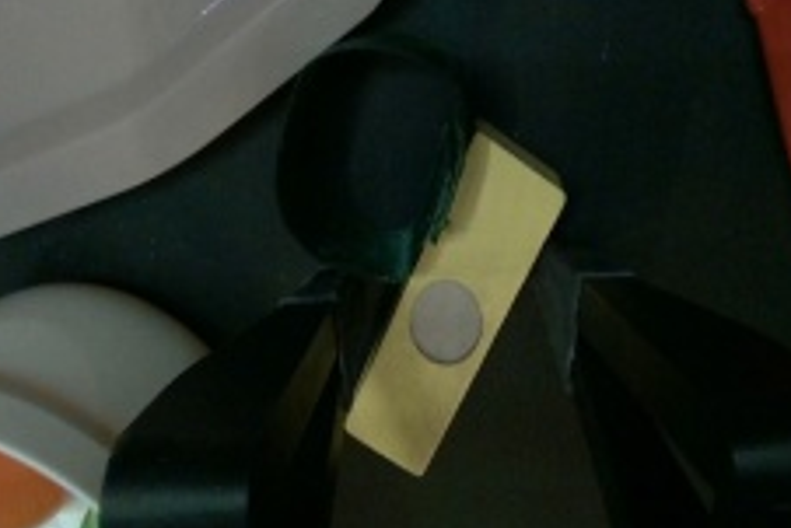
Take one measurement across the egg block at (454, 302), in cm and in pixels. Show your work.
Actual size: about 2.4 cm
Edge pixels: (410, 281), (498, 324)
Size in pixels = sqrt((498 - 410)^2 + (324 - 281)^2) = 98 px
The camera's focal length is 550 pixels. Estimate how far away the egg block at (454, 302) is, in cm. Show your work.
Distance from the camera = focal length * actual size / size in pixels = 550 * 2.4 / 98 = 13.5 cm
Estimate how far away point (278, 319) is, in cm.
10.4
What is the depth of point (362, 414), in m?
0.152
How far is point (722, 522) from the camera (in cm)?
7.3
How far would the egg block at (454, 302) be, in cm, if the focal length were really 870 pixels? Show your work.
Distance from the camera = focal length * actual size / size in pixels = 870 * 2.4 / 98 = 21.3 cm
